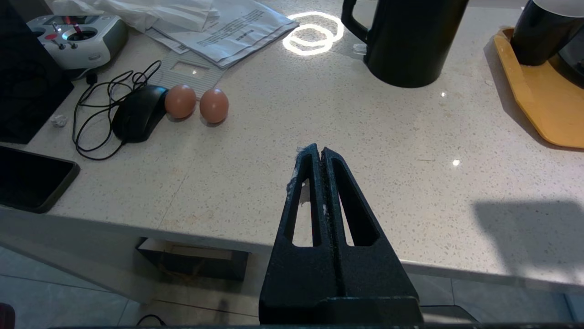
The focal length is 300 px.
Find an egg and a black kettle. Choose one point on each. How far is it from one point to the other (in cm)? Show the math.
Egg: at (213, 105), depth ≈ 44.7 cm
Black kettle: at (408, 38), depth ≈ 45.2 cm
Offset across the image ≈ 31.6 cm
Depth offset = 45.2 - 44.7 = 0.5 cm
Distance = √(offset across the image² + depth offset²) = √(31.6² + 0.5²) = 31.6 cm
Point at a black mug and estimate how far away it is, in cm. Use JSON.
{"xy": [550, 23], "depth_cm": 46.9}
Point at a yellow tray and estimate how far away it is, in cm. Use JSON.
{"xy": [548, 96], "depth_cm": 49.1}
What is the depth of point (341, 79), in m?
0.528
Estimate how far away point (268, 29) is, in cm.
61.7
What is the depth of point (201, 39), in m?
0.594
